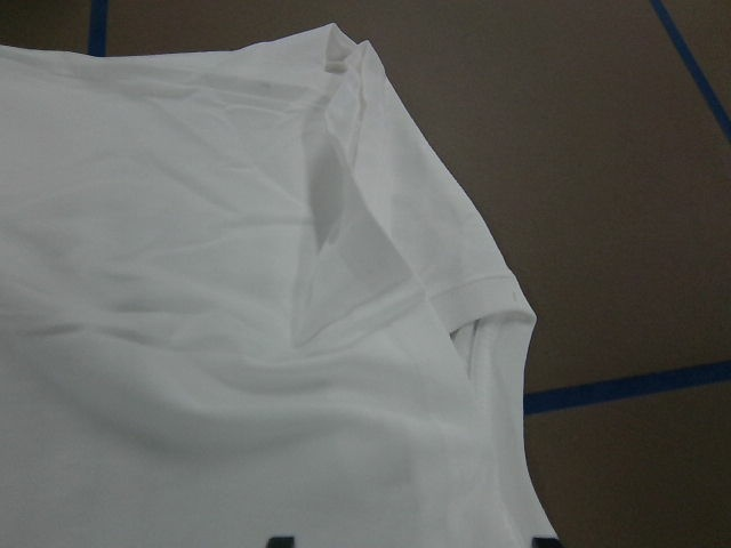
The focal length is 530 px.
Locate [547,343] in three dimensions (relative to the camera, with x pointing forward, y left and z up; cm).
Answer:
(26.8, -9.2, -3.6)

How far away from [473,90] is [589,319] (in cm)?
16.3

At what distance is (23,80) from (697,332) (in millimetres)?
393

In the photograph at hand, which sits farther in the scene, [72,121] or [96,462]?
[72,121]

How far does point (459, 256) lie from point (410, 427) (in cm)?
9.5

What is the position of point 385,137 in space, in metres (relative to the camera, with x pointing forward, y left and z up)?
(0.313, -0.011, 0.080)

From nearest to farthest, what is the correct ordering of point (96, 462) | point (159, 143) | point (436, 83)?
point (96, 462), point (159, 143), point (436, 83)

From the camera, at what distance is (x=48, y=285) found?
23.8 centimetres

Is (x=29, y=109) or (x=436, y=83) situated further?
(x=436, y=83)

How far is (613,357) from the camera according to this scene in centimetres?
26.9

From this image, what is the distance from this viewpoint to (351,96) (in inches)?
12.54

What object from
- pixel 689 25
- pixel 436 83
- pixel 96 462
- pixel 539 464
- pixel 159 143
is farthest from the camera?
pixel 689 25

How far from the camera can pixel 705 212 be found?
1.046ft

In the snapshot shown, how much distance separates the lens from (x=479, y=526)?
21.5 cm

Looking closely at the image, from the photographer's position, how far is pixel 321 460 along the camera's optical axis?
0.218m

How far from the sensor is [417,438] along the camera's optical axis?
22.2cm

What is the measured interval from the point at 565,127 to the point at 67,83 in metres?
0.297

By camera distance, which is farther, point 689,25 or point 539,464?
point 689,25

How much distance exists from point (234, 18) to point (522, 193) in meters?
0.217

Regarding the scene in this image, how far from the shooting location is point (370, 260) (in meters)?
0.261

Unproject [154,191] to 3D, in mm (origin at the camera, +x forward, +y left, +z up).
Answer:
(268, 108, 41)

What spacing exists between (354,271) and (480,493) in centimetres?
11.4

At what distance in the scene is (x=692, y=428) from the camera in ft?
0.844
